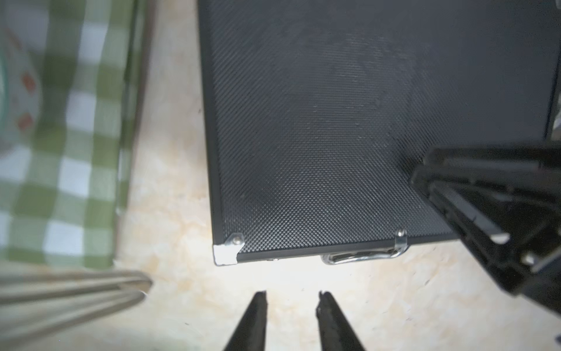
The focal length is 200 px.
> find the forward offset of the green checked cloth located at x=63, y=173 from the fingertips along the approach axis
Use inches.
2.7 in
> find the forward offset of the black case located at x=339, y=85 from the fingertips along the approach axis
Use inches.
3.1 in
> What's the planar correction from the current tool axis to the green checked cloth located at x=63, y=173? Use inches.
Left by 6.4 in / up by 1.0 in
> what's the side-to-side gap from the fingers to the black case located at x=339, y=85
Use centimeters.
Right by 3.7 cm
